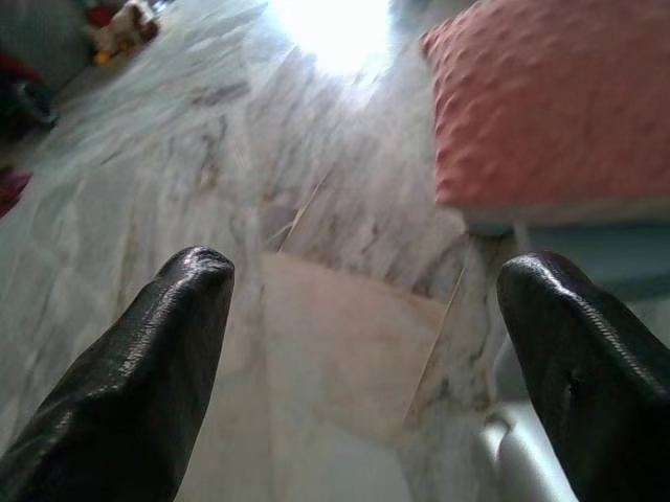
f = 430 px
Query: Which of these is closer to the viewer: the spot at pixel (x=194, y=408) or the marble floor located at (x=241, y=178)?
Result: spot at pixel (x=194, y=408)
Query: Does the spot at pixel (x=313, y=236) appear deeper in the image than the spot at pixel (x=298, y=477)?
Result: Yes.
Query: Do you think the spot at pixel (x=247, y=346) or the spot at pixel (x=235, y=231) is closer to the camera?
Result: spot at pixel (x=247, y=346)
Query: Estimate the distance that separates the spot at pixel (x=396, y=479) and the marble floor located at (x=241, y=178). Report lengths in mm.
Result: 675
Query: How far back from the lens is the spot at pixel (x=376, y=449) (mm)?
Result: 570
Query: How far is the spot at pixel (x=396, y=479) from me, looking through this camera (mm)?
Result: 543
